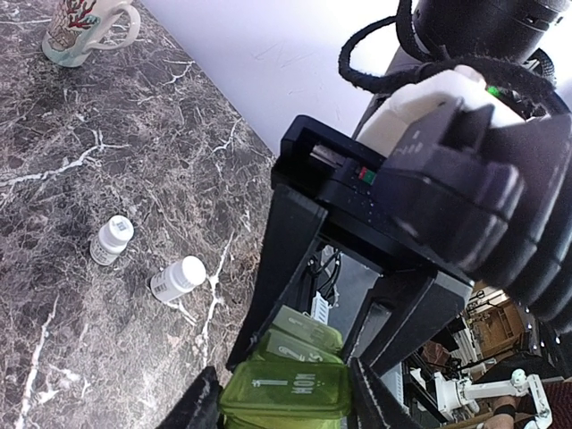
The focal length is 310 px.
**If the image were rotated 180 degrees, which side would the cream mug be on, left or right?**
right

**Turn the image upside down: which of the small white bottle seen at (113, 236) or the cream mug would now appear lower?**
the cream mug

**To put the small white bottle seen at (113, 236) dead centre, is aiming the camera a bit more to the left the correct fix?**
yes

